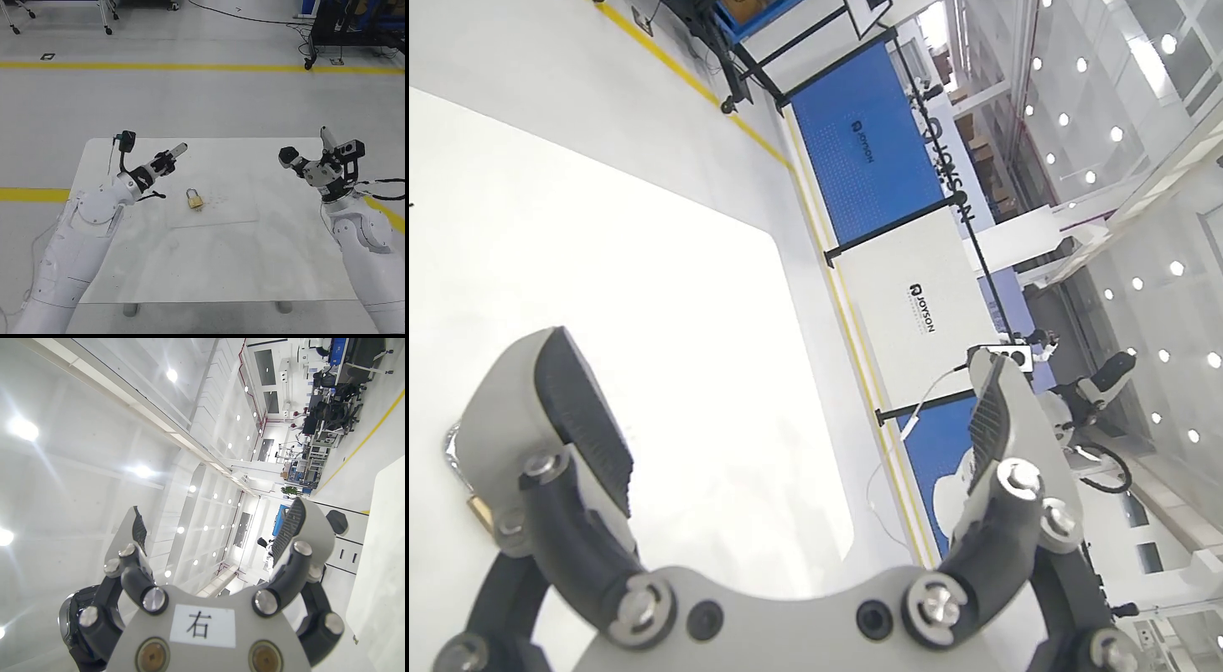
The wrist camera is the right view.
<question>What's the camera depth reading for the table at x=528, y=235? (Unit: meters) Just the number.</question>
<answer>0.31</answer>
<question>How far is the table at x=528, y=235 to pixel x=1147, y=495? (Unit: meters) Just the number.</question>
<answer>7.51</answer>
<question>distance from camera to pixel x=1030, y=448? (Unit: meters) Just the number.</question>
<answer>0.09</answer>
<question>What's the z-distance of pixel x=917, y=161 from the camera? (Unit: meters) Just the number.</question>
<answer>2.87</answer>
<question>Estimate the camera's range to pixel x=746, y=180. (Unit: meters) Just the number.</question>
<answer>2.44</answer>
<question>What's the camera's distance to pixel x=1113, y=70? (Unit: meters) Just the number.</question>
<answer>4.50</answer>
